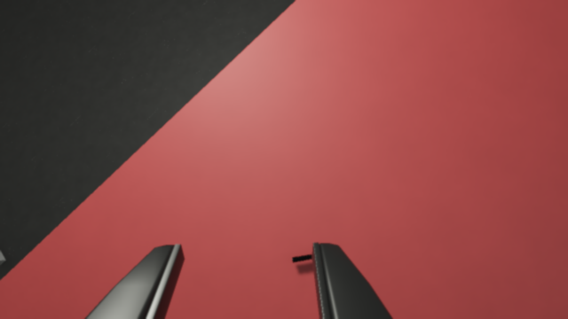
| viewer distance to the spot at pixel (177,81) | 165.2 cm |
| range to the bolt located at (301,258) | 37.1 cm |
| the spot at pixel (101,136) camera depth | 161.7 cm |
| depth at the spot at pixel (253,212) | 40.9 cm |
| the spot at pixel (116,225) camera range | 43.3 cm |
| the spot at pixel (461,291) z distance from camera | 34.6 cm |
| lens-to-spot at pixel (180,161) distance | 44.8 cm |
| distance from camera to the spot at pixel (498,238) | 35.7 cm |
